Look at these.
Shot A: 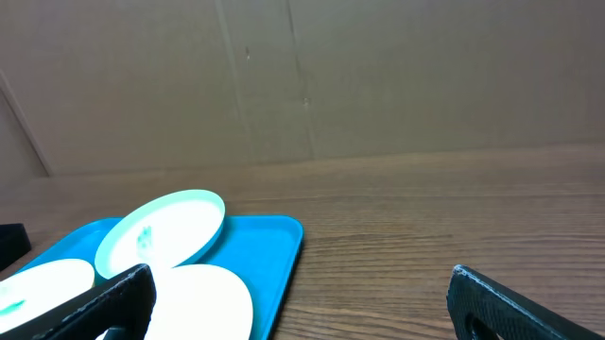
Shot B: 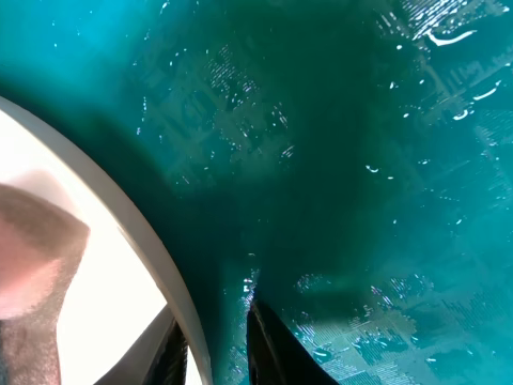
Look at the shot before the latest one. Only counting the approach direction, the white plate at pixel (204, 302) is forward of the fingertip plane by 17.0cm.
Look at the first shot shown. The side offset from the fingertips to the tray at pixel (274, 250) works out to 3.5cm left.
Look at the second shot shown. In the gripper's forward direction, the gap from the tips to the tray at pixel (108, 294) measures 1.0cm.
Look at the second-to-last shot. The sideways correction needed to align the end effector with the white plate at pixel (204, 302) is 10.5cm left.
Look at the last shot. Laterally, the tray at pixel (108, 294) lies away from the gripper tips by 3.2cm left.
